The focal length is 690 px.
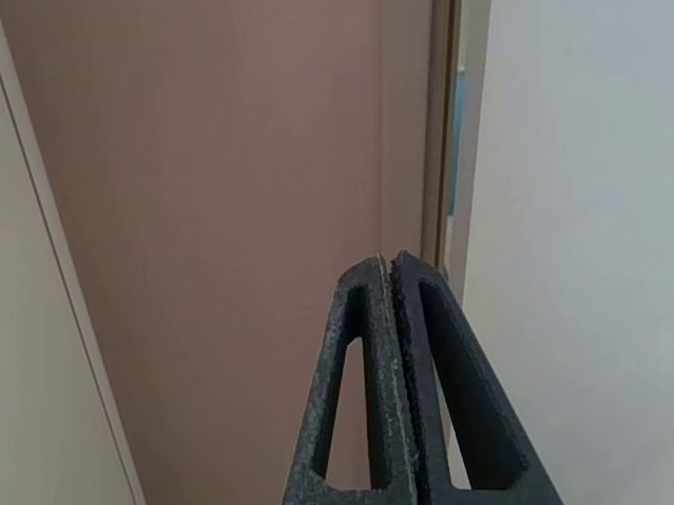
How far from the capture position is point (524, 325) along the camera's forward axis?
54.8cm

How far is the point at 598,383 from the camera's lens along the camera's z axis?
1.923ft

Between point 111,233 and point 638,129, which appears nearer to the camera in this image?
point 638,129

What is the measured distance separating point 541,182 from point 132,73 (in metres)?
0.322

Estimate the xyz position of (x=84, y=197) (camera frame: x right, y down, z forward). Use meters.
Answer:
(-0.219, -0.046, 0.592)

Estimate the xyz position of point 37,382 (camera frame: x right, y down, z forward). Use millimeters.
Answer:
(-197, 86, 437)

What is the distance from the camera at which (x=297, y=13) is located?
53.0 cm

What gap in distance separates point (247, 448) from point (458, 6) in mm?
498

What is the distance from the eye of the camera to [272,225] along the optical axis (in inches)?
24.02

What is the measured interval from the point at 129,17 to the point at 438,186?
0.263 m

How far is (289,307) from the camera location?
65.0 cm

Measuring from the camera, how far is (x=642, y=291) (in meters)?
0.541

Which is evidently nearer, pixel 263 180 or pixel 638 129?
pixel 638 129

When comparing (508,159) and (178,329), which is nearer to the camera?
(508,159)

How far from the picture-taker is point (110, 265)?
62.3 centimetres

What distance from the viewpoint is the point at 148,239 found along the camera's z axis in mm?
612

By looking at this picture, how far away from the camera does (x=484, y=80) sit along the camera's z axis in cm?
45.2

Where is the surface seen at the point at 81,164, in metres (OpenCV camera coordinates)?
(-0.215, -0.072, 0.577)

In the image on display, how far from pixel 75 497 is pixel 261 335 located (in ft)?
0.789

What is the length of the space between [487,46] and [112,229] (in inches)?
13.89

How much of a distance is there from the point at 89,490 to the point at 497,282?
13.87 inches
